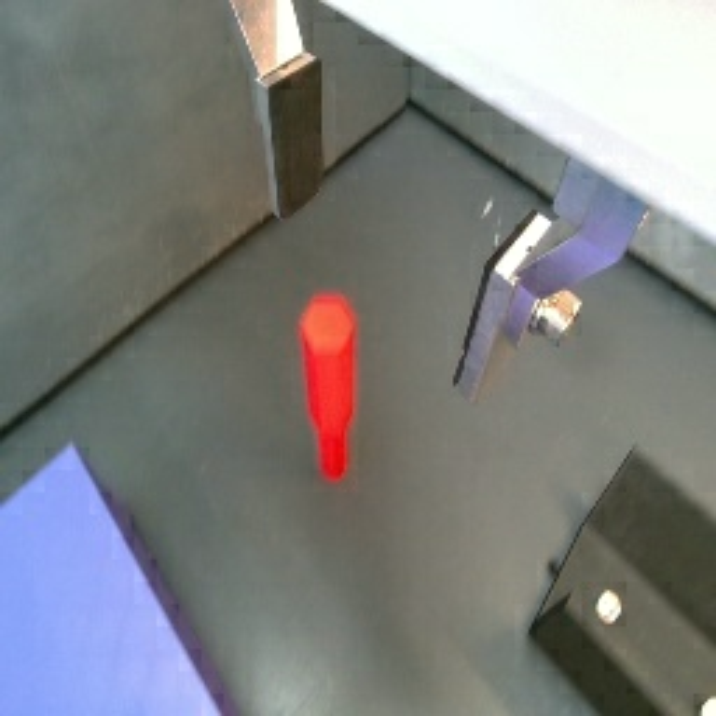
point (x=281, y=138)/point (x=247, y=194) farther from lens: point (x=247, y=194)
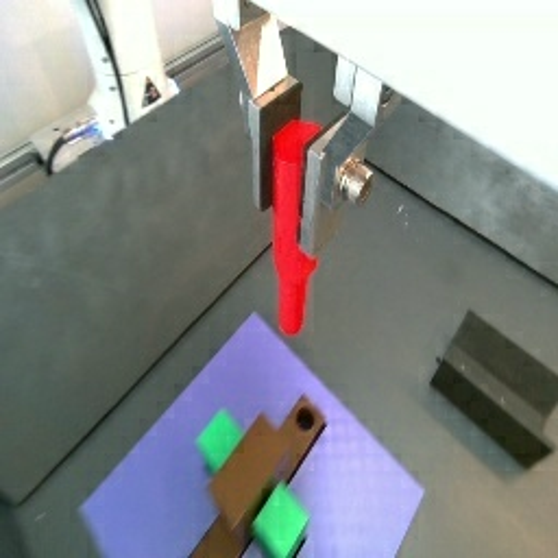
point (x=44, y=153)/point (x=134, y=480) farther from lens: point (x=44, y=153)
